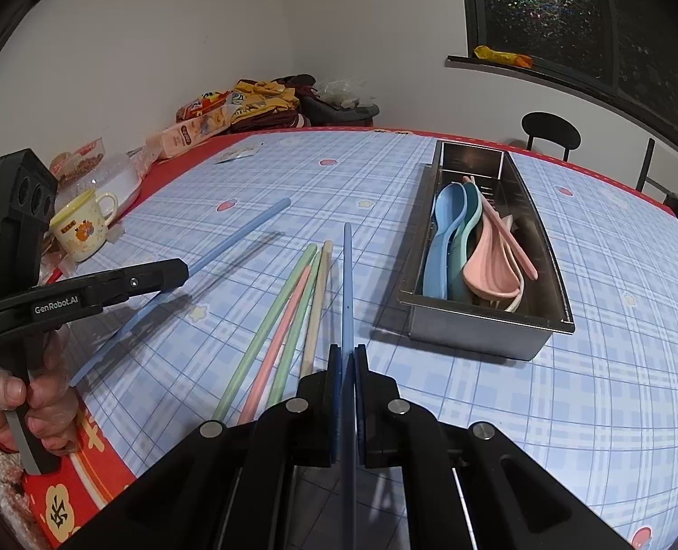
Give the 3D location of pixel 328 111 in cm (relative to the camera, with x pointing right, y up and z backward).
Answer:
(-4.4, 61.9, -92.0)

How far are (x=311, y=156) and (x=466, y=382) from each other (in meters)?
0.397

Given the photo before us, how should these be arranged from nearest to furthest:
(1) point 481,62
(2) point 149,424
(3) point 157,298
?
1. (2) point 149,424
2. (3) point 157,298
3. (1) point 481,62

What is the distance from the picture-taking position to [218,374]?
15.4cm

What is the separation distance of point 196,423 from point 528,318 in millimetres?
189

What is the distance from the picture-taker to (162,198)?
15.61 inches

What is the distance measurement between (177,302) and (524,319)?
24.5 cm

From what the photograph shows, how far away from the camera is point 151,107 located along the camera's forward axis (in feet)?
1.981

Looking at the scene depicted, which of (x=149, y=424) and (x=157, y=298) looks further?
(x=157, y=298)

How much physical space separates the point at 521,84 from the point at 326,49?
35.05 inches

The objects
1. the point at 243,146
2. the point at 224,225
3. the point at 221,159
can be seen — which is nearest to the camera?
the point at 224,225

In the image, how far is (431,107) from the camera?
1020 millimetres

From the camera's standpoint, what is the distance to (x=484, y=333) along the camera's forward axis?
0.431 feet

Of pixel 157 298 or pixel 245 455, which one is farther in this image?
pixel 157 298

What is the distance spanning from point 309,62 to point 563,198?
1306 mm

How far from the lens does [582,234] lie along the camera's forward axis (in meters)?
0.214

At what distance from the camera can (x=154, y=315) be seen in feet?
0.647

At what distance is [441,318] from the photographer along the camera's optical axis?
136mm

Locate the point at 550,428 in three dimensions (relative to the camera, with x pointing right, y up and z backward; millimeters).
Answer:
(115, -83, -101)

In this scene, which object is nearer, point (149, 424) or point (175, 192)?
point (149, 424)

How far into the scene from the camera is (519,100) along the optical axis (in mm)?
808

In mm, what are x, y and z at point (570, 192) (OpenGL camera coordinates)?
(336, 123, -286)

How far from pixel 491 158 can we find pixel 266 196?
0.963 ft
